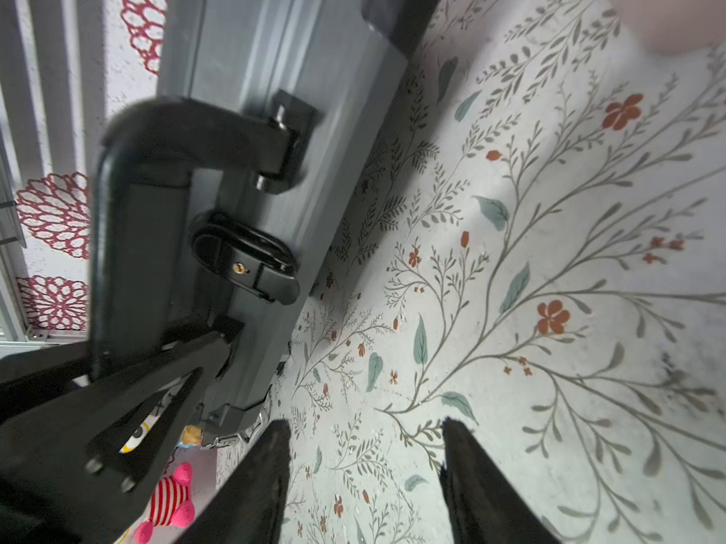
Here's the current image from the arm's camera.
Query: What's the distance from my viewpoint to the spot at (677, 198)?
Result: 0.114 m
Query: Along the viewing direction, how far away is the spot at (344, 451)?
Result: 0.281 m
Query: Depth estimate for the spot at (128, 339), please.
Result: 0.127 m
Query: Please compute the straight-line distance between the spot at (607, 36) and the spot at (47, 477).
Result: 0.275 m
